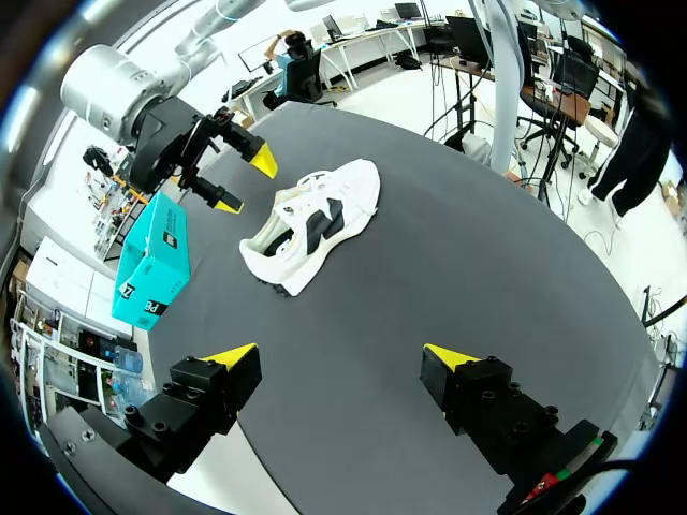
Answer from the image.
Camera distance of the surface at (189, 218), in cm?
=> 70.1 centimetres
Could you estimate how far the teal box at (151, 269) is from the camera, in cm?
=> 42.9 centimetres
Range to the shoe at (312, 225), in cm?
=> 33.3 centimetres
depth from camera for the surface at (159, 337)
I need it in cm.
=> 48.4 centimetres
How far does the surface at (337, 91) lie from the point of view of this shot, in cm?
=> 259.0 centimetres
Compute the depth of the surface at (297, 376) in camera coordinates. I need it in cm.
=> 31.4 centimetres
